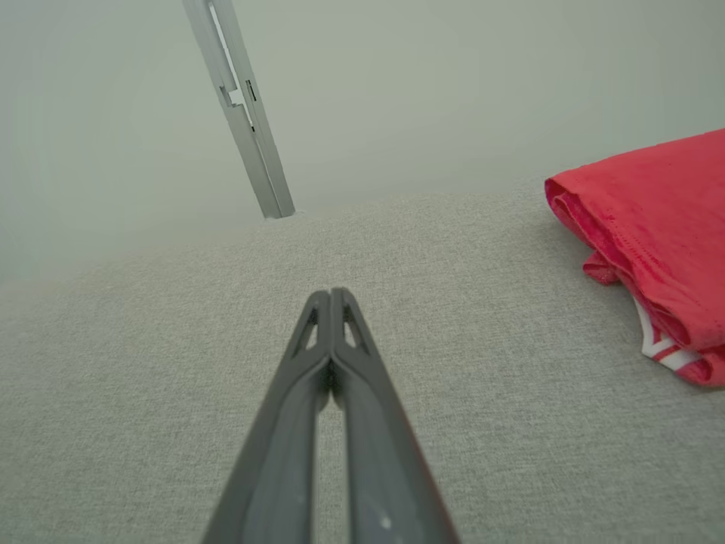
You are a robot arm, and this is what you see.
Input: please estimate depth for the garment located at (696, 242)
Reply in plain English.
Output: The garment located at (696, 242) has a depth from the camera of 22 centimeters.
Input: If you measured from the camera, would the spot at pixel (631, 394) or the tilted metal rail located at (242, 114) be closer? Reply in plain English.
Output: Between the spot at pixel (631, 394) and the tilted metal rail located at (242, 114), the one closer to the camera is the spot at pixel (631, 394).
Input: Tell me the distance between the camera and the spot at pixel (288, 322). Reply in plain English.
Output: Measured from the camera, the spot at pixel (288, 322) is 27 centimeters away.
